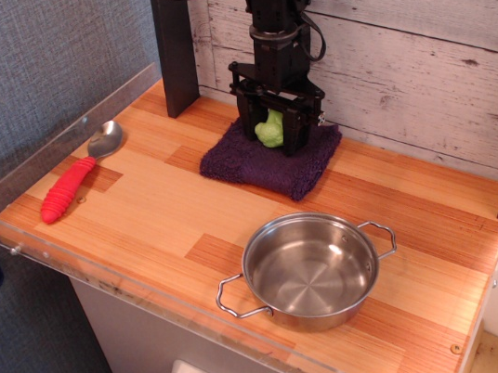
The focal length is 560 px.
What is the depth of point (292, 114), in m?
0.484
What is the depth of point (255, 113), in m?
0.529
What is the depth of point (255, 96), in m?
0.514
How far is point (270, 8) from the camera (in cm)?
44.5
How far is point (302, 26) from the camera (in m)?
0.474
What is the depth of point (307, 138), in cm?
52.1
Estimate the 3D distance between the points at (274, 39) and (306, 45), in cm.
4.6
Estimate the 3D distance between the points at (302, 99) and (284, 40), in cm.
5.4
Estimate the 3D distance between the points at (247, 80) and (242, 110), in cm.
2.8
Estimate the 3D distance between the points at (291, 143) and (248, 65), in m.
0.084
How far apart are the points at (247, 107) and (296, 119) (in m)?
0.056
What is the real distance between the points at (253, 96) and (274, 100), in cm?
2.5
